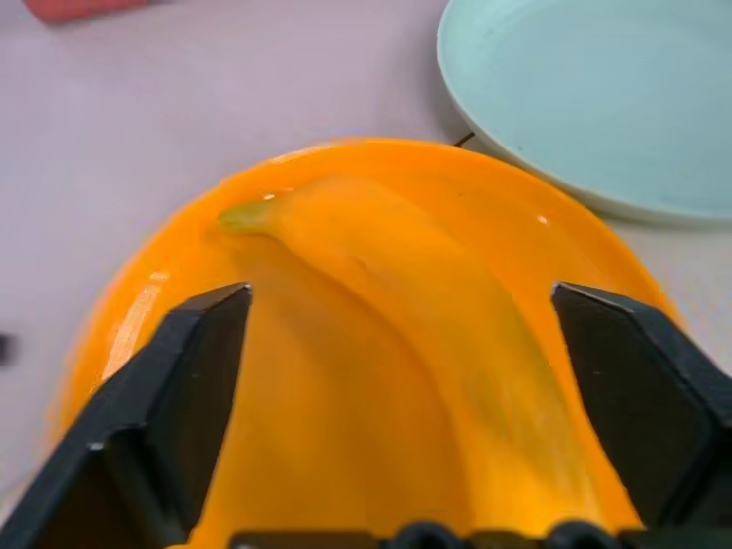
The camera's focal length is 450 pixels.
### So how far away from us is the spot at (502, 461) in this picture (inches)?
4.6

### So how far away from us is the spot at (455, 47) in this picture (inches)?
8.8

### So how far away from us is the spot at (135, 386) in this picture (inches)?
2.5

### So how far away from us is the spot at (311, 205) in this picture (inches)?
6.4

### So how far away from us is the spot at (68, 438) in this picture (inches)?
2.3

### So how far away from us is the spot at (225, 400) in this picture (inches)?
3.4

